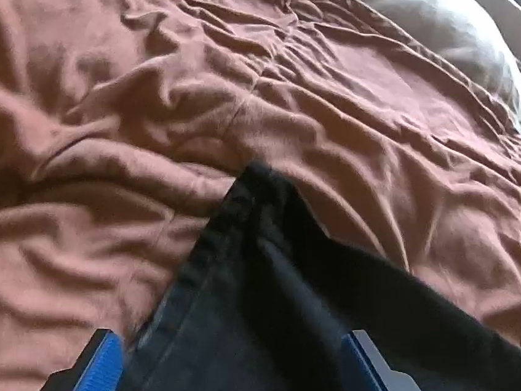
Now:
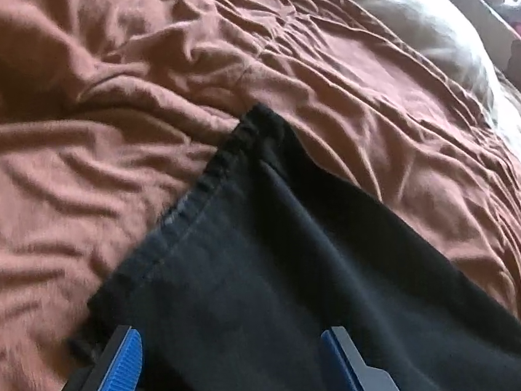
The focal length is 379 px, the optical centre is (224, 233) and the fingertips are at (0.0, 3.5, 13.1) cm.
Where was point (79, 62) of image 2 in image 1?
[28, 133]
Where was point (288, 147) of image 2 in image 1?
[291, 215]
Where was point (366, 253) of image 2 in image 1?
[384, 338]
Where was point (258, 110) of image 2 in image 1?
[252, 171]
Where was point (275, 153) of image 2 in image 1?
[276, 224]
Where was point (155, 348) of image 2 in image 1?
out of view
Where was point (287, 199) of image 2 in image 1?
[291, 286]
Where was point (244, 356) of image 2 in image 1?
out of view
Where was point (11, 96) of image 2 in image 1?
out of view
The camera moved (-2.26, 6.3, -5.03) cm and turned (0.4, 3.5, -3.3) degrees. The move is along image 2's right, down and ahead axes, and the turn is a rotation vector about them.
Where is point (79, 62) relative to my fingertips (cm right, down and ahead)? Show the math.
In image 1: (28, 133)
Lens distortion: large, but it has little effect on this depth
Corrected for the turn = (28, 133) rotated by (-0.4, -3.5, 3.3) degrees = (4, 120)
Disparity in x = 4 − 79 = -75 px
Pixels from centre = 4 − 224 = -220 px
Depth = (focal length × move right − pixels from centre × move ahead) ÷ disparity = (379 × (-2.26) − (-220) × (-5.03)) ÷ (-75) = (-856.54 − 1106.6) ÷ (-75) = -1963.14 ÷ (-75) = 26.2 cm
Right of the camera ≈ -11.5 cm
Down from the camera ≈ -13.4 cm
Offset = (right, down, depth) − fingertips = (-11.5, -13.4, 26.2) − (0.0, 3.5, 13.1) = (-11.5, -16.9, 13.1) cm
Between the fingers? no
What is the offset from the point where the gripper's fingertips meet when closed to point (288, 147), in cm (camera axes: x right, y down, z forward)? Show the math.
In image 1: (291, 215)
Lens distortion: small
Corrected for the turn = (291, 215) rotated by (-0.4, -3.5, 3.3) degrees = (268, 221)
Disparity in y = 221 − 147 = 74 px
Pixels from centre = 221 − 233 = -12 px
Depth = (focal length × move down − pixels from centre × move ahead) ÷ disparity = (379 × 6.3 − (-12) × (-5.03)) ÷ 74 = (2387.7 − 60.36) ÷ 74 = 2327.34 ÷ 74 = 31.5 cm
Right of the camera ≈ 5.5 cm
Down from the camera ≈ -7.3 cm
Offset = (right, down, depth) − fingertips = (5.5, -7.3, 31.5) − (0.0, 3.5, 13.1) = (5.5, -10.8, 18.4) cm
Between the fingers? no
